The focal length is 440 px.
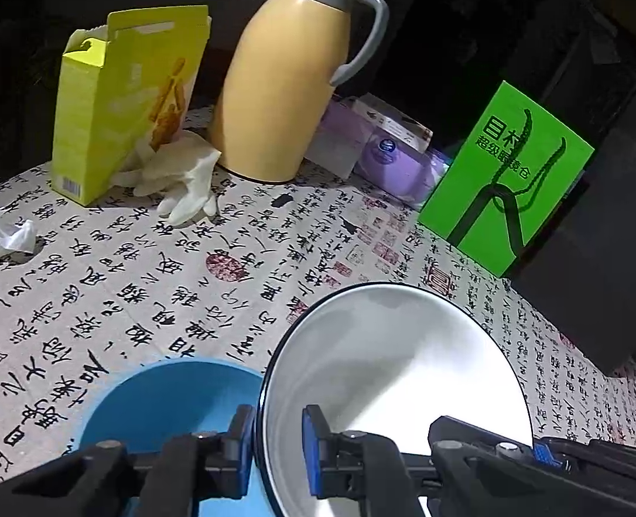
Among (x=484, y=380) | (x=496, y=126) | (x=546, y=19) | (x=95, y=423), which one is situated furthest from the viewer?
(x=546, y=19)

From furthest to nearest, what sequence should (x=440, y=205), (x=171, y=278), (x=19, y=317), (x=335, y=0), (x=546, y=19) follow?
(x=546, y=19) → (x=440, y=205) → (x=335, y=0) → (x=171, y=278) → (x=19, y=317)

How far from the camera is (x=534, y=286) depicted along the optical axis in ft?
2.234

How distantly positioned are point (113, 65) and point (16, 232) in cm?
17.4

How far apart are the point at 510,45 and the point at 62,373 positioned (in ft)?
15.496

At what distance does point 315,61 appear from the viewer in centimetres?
49.6

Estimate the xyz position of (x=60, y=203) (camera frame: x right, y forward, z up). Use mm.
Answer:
(-264, 397, 64)

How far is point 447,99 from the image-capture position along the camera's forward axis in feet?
13.691

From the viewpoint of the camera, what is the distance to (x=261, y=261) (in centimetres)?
46.3

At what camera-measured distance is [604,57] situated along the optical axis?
2.379 m

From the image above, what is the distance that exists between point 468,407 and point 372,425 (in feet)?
0.142

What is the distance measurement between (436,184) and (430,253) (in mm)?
135

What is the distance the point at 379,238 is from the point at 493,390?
451 mm

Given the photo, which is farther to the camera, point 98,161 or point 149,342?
point 98,161

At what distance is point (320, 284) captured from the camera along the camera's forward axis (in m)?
0.478

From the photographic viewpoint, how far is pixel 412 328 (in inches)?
7.16

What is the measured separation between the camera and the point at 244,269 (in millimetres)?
443

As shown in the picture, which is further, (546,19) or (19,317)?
(546,19)

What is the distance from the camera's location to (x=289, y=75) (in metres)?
0.503

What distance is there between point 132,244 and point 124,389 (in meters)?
0.217

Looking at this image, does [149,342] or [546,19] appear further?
[546,19]

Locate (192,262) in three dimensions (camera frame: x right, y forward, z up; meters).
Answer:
(-0.122, 0.415, -0.002)

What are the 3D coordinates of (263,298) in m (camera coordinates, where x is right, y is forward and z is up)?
(-0.053, 0.421, -0.038)
